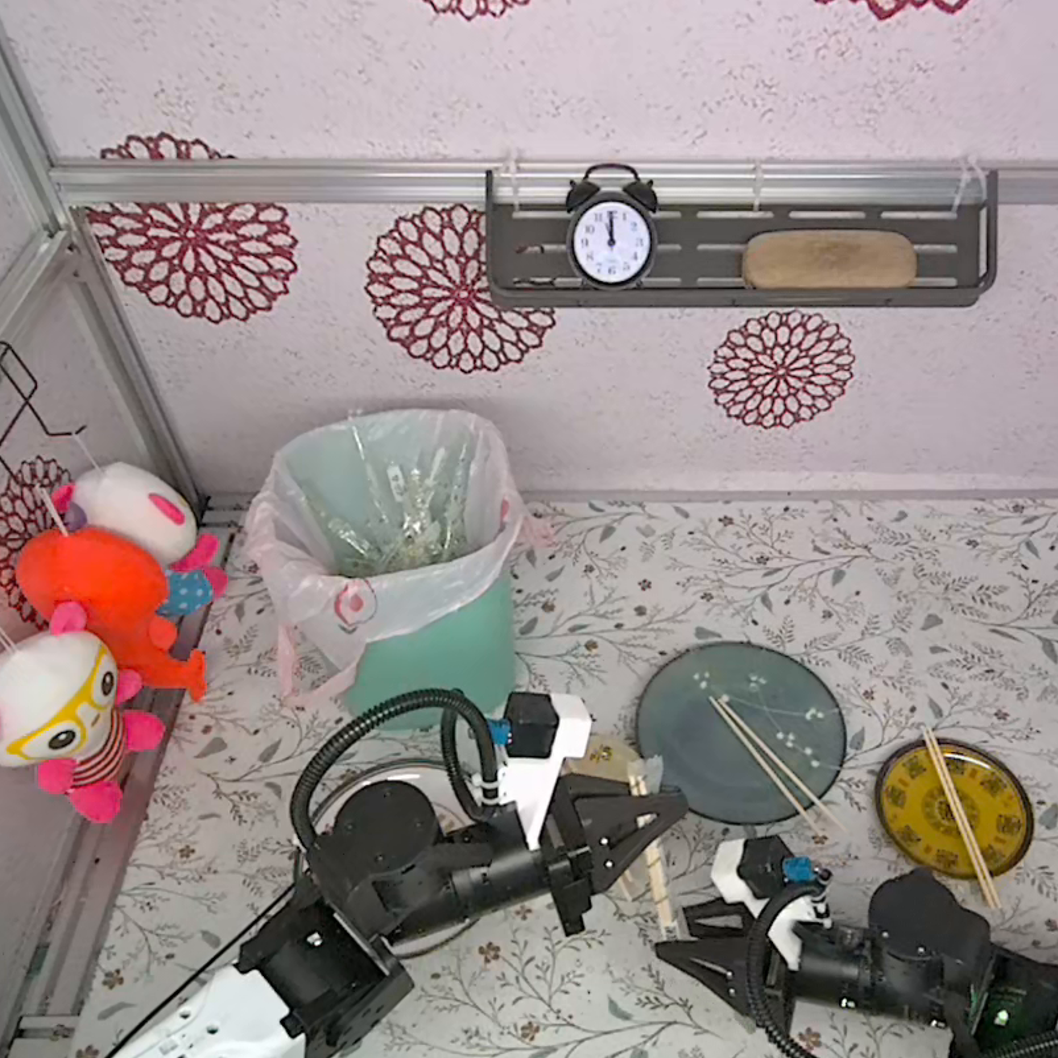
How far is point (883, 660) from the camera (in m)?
1.088
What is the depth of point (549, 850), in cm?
58.2
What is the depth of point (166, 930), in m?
0.895
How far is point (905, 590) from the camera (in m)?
1.148
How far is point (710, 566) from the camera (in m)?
1.176
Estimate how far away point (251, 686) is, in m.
1.067
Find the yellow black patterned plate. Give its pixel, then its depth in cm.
(914, 811), 96.3 cm
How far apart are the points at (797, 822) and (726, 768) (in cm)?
8.7
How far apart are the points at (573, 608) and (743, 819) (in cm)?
32.5
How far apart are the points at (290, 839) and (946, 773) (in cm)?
64.4
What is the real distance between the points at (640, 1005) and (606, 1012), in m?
0.030
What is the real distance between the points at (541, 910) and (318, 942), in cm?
35.7
